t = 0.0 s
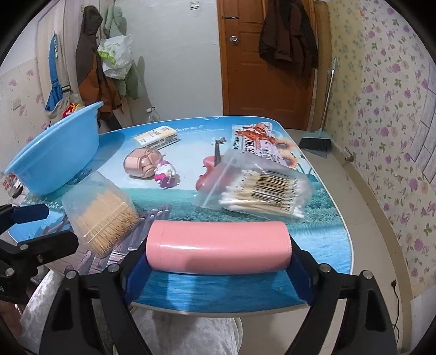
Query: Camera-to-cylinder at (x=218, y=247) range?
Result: Around 3.5 in.
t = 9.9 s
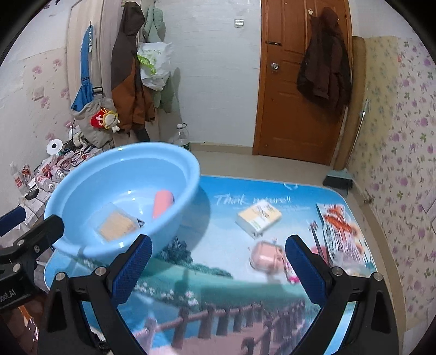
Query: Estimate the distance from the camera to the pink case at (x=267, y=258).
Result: Around 7.5 in.
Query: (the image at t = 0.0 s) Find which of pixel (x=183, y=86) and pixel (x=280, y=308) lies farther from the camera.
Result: Pixel (x=183, y=86).
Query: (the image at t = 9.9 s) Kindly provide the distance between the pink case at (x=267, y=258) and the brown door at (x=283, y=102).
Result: Around 57.8 in.
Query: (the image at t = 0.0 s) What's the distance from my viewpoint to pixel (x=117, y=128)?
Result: Around 47.1 in.
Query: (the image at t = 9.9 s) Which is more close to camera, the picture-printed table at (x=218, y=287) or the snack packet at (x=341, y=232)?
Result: The picture-printed table.
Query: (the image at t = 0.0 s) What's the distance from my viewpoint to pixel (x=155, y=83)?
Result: Around 50.9 in.
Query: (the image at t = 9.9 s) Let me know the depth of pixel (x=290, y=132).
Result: Around 56.2 in.
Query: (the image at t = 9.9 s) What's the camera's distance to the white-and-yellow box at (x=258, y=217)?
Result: Around 9.9 in.
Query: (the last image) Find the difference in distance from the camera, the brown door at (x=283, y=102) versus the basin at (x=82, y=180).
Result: Around 40.8 in.
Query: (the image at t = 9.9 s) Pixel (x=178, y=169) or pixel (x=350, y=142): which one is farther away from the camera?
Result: Pixel (x=350, y=142).
